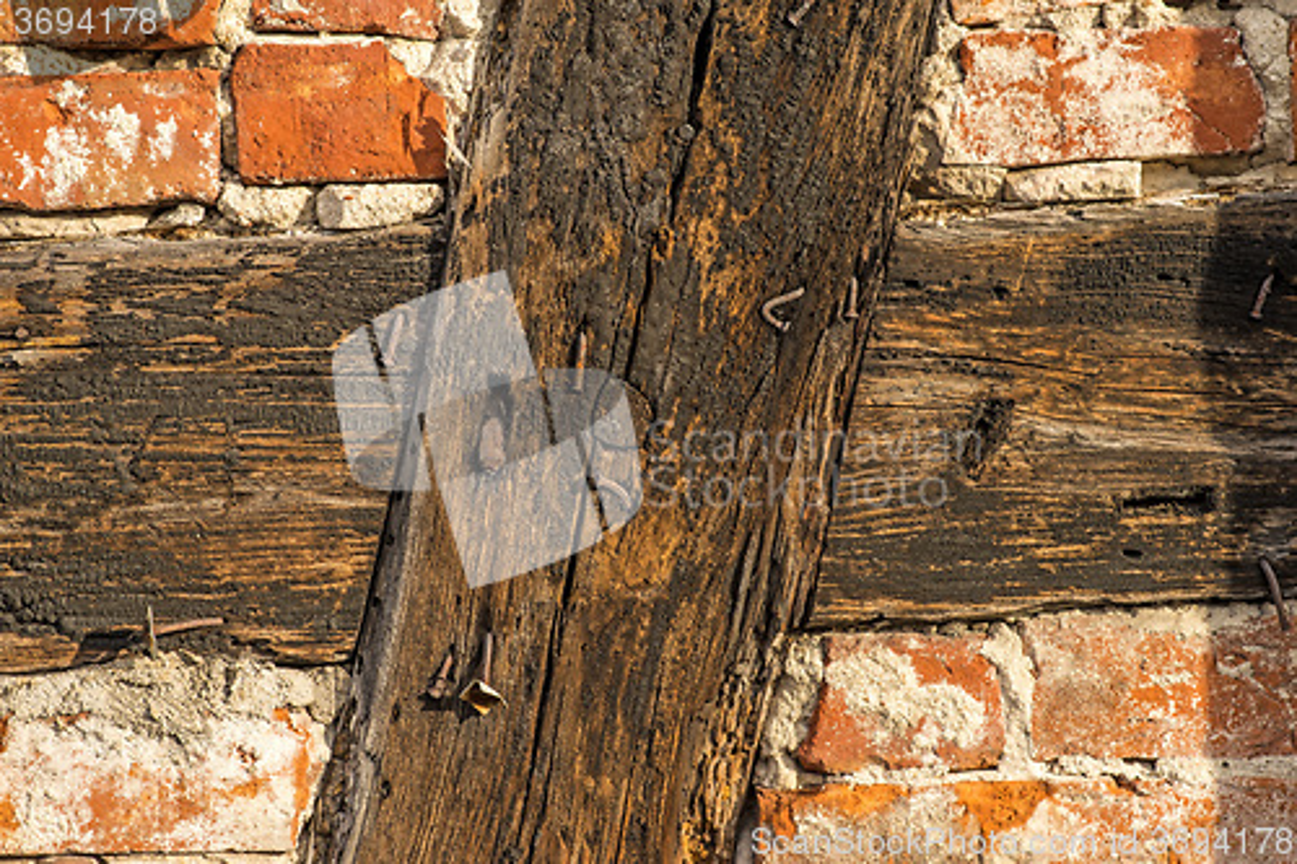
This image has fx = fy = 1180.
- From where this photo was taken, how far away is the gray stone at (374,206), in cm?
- 63.2 centimeters
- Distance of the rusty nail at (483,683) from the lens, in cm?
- 61.3 centimeters
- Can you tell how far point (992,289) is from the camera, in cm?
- 63.1 centimeters
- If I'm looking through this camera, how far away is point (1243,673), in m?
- 0.642 meters
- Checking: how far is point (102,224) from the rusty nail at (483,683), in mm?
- 321 millimeters
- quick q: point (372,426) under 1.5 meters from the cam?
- Yes
